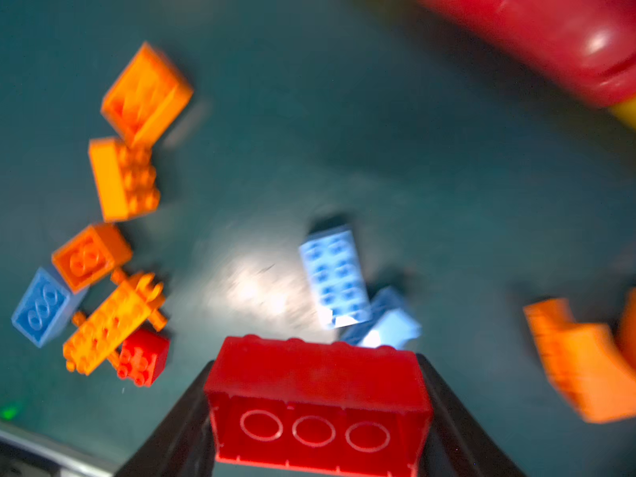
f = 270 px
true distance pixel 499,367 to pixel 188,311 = 255 millimeters
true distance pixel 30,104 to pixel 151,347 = 209 millimeters
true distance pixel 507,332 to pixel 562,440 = 100 millimeters
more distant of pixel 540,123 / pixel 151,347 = Pixel 151,347
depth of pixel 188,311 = 232 millimeters
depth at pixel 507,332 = 213 millimeters
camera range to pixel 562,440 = 233 millimeters
